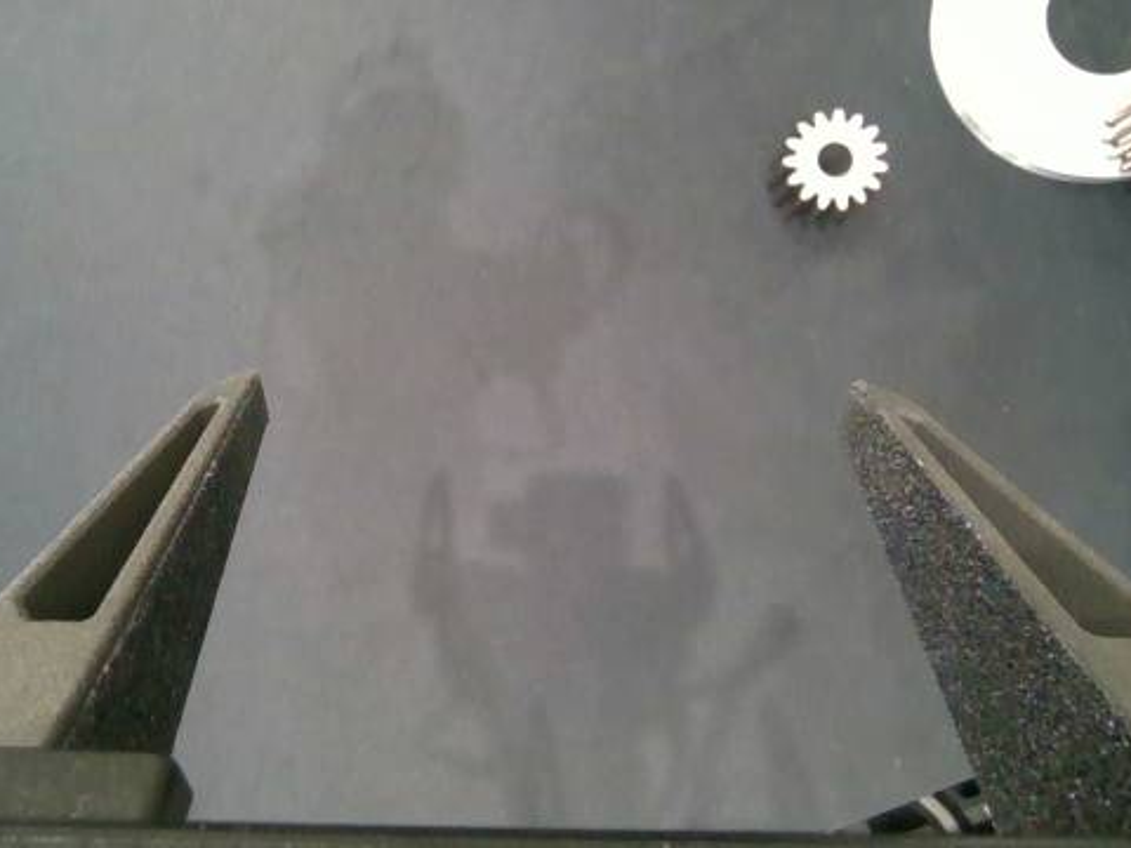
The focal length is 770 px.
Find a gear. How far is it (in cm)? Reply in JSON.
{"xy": [828, 168], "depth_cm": 33.0}
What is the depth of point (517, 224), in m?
0.351
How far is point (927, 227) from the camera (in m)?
0.339
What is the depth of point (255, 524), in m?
0.356
